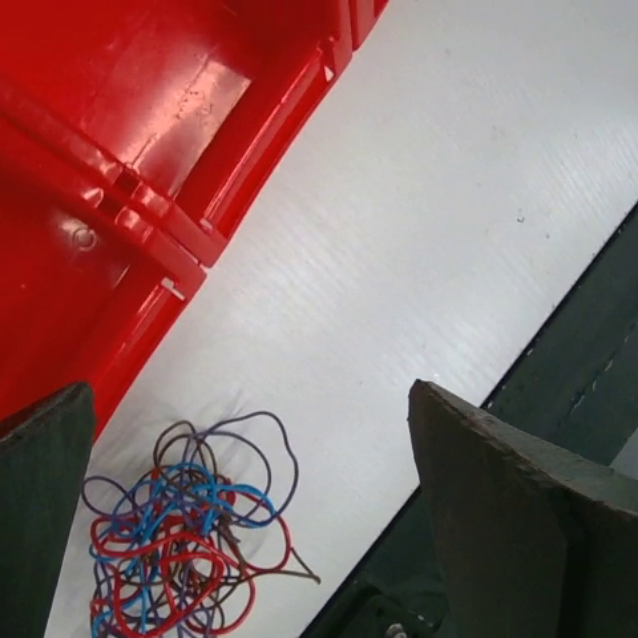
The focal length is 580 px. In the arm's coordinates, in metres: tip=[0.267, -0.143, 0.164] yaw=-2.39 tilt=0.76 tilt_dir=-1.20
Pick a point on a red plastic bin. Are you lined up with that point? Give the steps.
Red plastic bin: at (15, 215)
Spot straight below the gripper: (172, 322)
Offset right in the image ≈ -0.064 m
Offset up in the image ≈ 0.046 m
Image right, in the arm's axes = (cos(yaw), sin(yaw)) = (cos(-2.39), sin(-2.39)) = (-0.731, -0.683)
Image up, in the arm's axes = (-sin(yaw), cos(yaw)) = (0.683, -0.731)
Move = offset right * image right + offset up * image up = -0.064 * (-0.731, -0.683) + 0.046 * (0.683, -0.731) = (0.078, 0.010) m
New position = tip + move = (0.267, -0.143) + (0.078, 0.010) = (0.345, -0.133) m
Distance to move = sqrt(0.078^2 + 0.010^2) = 0.079 m
Lined up (within 0.02 m)? 0.079 >= 0.02, so no
